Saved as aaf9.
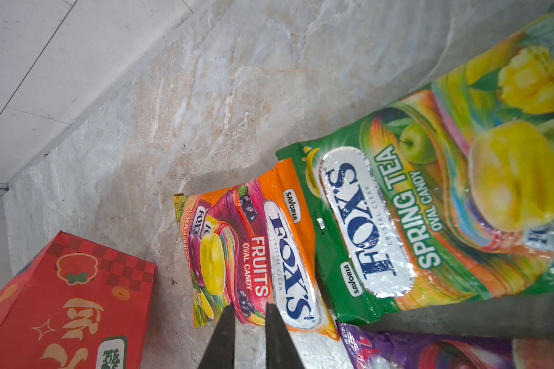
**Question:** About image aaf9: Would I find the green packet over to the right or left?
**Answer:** right

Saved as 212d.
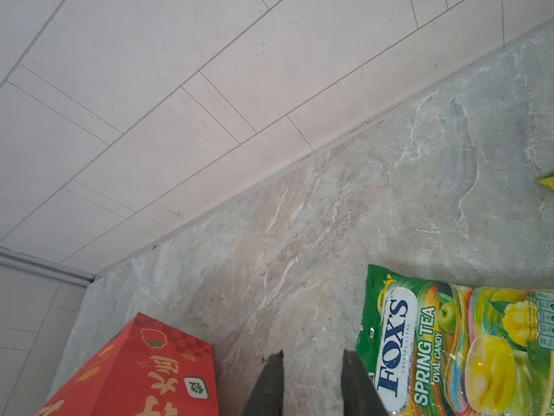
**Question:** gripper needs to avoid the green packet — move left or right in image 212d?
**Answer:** left

